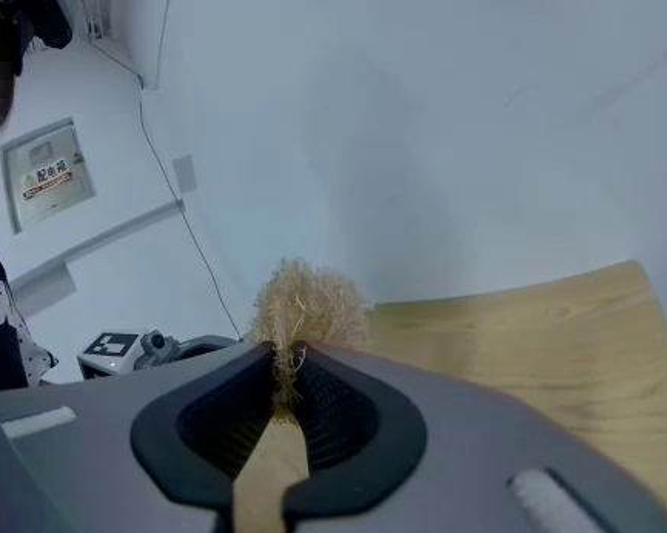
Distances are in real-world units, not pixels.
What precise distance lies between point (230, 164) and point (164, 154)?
530 mm

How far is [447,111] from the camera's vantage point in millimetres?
318

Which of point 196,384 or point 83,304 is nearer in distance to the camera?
point 196,384

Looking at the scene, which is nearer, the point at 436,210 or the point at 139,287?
the point at 436,210

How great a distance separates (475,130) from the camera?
312mm

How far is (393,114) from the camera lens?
37.0cm

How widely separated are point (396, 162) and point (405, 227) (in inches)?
5.45

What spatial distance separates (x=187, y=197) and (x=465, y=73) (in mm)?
1209

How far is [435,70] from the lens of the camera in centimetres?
28.6

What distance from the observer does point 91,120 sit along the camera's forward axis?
674 millimetres

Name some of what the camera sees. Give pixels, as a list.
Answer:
- scrubber (307,305)

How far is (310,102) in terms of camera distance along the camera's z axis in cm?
44.2

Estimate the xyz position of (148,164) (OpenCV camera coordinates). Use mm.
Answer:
(-931, -505, 873)

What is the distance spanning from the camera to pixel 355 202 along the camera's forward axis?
534 millimetres

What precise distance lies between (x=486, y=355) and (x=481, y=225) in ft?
0.708

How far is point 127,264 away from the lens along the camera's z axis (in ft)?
2.744

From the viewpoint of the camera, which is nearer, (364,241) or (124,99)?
(364,241)

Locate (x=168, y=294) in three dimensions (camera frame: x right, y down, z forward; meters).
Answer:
(-0.779, 0.162, 0.951)
